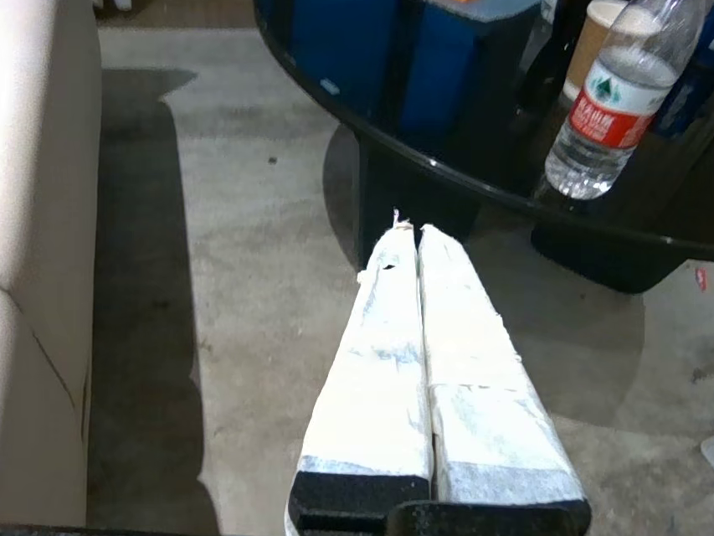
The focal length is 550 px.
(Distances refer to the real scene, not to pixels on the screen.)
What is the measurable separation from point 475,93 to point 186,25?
1.20 m

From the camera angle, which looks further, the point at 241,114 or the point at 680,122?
the point at 241,114

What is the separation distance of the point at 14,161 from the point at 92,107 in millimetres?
404

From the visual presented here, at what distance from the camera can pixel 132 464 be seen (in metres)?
0.72

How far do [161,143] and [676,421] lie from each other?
3.669 feet

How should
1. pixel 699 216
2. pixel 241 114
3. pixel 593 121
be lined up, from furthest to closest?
pixel 241 114, pixel 699 216, pixel 593 121

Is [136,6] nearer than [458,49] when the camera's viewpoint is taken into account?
No

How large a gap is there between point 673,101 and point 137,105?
3.551ft

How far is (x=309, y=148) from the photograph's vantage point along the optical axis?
122.8 centimetres

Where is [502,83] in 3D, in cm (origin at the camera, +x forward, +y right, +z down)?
(64.8, 17.4, -22.1)

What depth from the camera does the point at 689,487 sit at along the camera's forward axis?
0.80m

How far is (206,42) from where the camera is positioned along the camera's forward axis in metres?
1.49

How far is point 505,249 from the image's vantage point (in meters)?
1.09

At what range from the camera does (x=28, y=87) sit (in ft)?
1.73

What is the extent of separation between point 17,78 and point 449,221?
661 millimetres

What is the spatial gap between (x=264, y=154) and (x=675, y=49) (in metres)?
0.91

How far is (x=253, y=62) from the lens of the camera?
1.45m

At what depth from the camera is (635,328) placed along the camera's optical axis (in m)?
1.00

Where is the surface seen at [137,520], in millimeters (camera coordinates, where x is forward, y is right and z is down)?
(676, -274, 316)

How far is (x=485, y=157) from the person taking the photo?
54.0cm

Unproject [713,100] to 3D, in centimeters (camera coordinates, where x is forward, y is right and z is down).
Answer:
(69.6, 46.4, -21.7)

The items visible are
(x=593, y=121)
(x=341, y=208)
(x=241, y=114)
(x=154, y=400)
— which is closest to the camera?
(x=593, y=121)

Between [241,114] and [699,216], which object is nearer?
[699,216]
